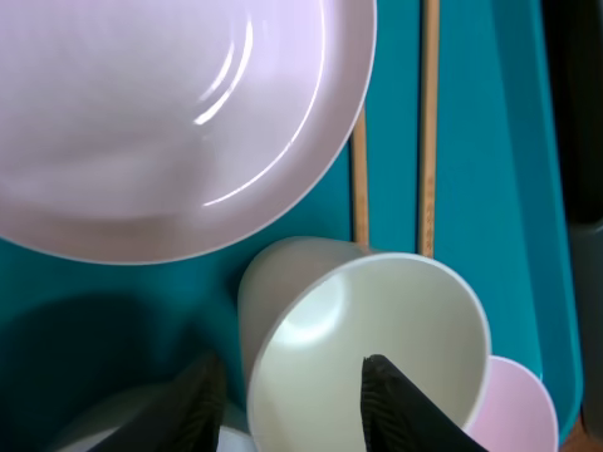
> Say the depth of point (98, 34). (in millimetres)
155 millimetres.
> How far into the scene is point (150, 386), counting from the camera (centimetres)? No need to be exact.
18 centimetres.
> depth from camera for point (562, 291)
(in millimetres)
234 millimetres.
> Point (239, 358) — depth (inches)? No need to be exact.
8 inches.
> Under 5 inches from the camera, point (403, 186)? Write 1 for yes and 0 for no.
0
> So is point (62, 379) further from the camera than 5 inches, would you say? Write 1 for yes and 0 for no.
1
